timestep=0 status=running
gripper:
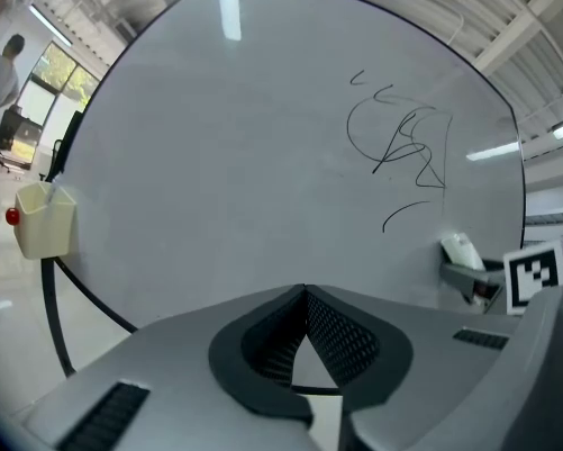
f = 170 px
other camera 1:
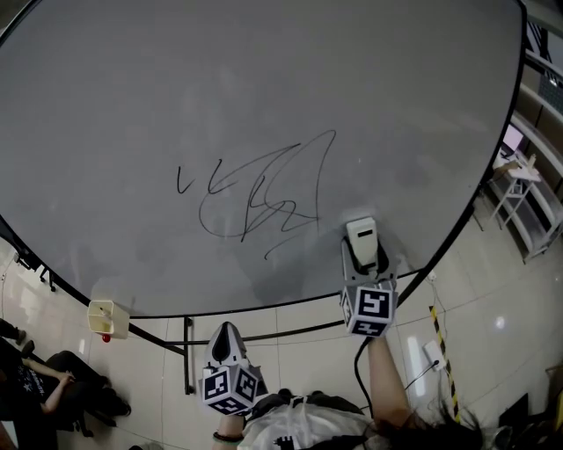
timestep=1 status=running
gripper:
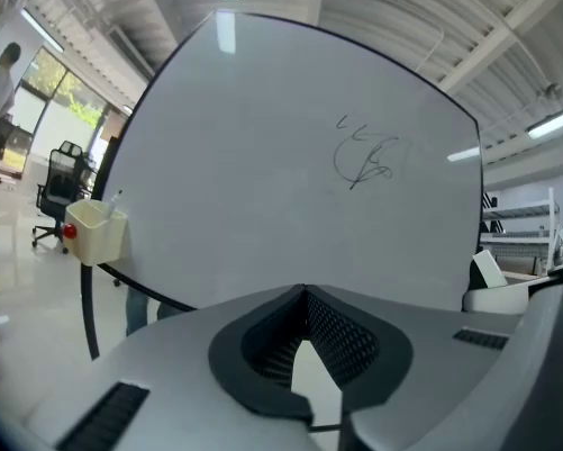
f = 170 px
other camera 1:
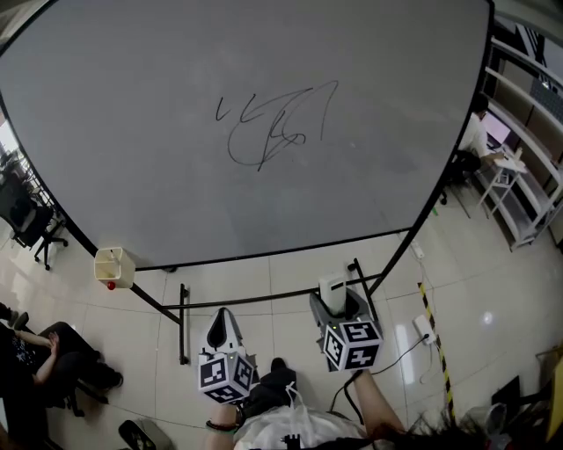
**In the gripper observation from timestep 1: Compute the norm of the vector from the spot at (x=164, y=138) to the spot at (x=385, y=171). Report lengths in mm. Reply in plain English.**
Best guess: 554 mm.

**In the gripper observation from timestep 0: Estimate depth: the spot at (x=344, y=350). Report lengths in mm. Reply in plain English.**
Its depth is about 73 mm.

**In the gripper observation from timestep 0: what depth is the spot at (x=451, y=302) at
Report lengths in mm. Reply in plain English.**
Its depth is about 218 mm.

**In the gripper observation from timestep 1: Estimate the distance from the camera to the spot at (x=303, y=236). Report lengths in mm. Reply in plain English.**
That's 360 mm.

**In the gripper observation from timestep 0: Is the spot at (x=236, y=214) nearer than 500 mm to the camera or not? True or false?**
True

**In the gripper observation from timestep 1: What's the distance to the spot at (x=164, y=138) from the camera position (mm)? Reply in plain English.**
Estimated at 340 mm.

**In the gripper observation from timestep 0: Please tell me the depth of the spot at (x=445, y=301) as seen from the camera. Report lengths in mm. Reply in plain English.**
Approximately 218 mm.

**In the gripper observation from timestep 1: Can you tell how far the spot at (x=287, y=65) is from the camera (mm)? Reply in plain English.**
Its depth is about 340 mm.

